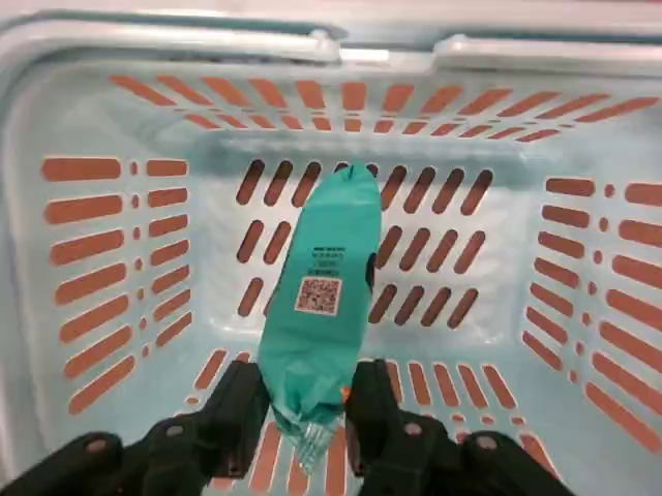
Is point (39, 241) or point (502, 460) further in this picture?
point (39, 241)

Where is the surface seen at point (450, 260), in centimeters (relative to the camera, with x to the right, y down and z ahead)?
(9.2, 0.7, 31.7)

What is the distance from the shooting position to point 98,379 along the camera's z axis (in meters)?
0.212

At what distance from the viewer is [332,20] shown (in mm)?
123

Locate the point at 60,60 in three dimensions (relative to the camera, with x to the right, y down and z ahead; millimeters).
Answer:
(-96, -67, 139)

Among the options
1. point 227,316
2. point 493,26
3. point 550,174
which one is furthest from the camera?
point 227,316

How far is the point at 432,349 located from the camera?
1.078ft

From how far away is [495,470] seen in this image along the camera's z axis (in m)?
0.086

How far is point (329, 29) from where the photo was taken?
0.126 m

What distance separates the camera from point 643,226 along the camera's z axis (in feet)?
0.645

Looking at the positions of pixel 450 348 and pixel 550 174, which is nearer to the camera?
pixel 550 174

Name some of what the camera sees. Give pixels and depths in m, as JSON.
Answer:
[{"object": "slim teal packet", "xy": [323, 278], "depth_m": 0.139}]

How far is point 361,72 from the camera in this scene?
14.1 centimetres

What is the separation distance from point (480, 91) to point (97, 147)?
0.178 meters

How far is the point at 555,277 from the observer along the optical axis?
0.267 m

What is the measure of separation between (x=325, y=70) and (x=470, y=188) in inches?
7.66

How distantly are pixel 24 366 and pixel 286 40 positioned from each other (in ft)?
0.549

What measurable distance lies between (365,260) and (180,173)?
0.194m
